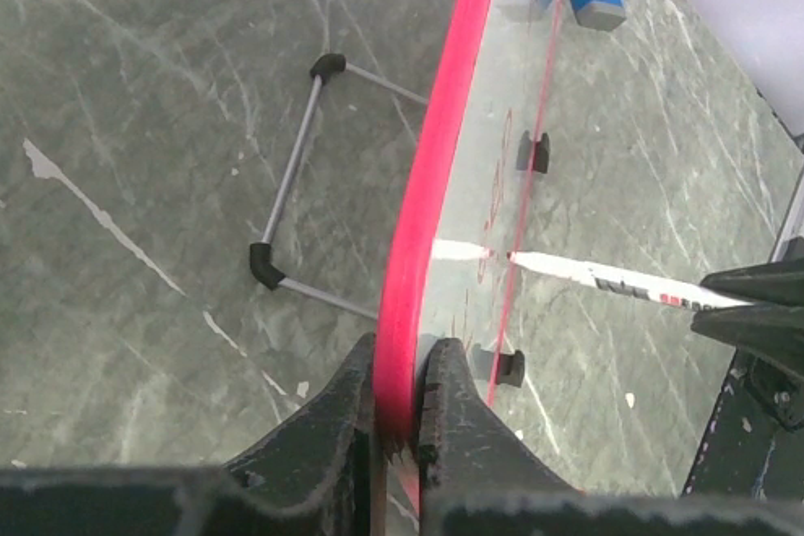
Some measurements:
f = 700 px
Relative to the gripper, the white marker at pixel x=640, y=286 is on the right.
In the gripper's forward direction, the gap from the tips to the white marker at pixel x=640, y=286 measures 0.09 meters.
